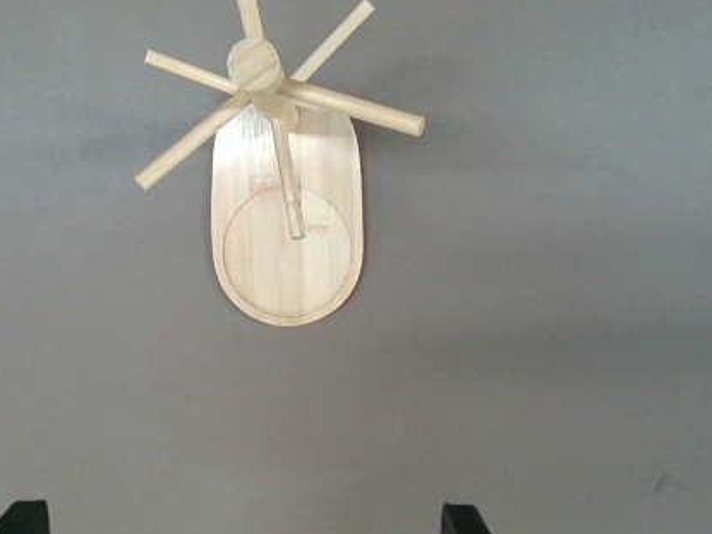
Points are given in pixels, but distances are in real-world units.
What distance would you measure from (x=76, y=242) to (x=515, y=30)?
0.442 meters

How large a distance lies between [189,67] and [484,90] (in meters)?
0.278

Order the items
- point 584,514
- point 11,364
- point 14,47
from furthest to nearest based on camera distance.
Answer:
point 584,514
point 11,364
point 14,47

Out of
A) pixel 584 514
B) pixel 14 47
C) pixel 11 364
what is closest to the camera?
pixel 14 47

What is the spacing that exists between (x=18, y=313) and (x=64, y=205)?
0.116 metres

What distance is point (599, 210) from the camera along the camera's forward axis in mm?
630

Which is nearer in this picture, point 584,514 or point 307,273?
point 307,273

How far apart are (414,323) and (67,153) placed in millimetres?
360

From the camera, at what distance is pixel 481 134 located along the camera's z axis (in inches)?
24.21

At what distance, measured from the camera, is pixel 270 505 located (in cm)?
65.2

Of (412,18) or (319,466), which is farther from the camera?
(319,466)

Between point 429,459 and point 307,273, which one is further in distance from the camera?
point 429,459

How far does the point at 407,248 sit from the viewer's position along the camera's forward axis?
24.59 inches

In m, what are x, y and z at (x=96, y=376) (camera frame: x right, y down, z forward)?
(-0.253, 0.107, 0.625)

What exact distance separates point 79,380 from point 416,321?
33.1 centimetres

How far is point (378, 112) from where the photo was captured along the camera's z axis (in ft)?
1.093

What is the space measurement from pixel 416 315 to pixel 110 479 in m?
0.346

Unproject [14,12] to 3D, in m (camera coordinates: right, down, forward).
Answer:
(-0.308, -0.230, 0.576)

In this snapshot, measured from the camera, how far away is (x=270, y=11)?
1.935 feet

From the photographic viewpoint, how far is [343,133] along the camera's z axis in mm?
598

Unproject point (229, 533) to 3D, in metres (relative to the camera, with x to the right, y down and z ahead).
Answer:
(-0.129, 0.270, 0.654)

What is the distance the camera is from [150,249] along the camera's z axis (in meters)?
0.611

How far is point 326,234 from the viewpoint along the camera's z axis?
0.609 m
